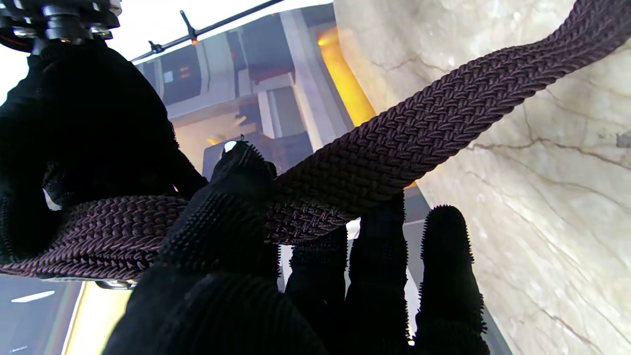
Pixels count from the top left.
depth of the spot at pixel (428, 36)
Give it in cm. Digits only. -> 31.7
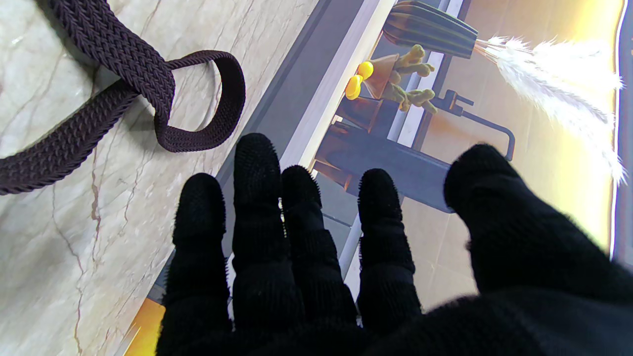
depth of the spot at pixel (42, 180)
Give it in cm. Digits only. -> 12.5
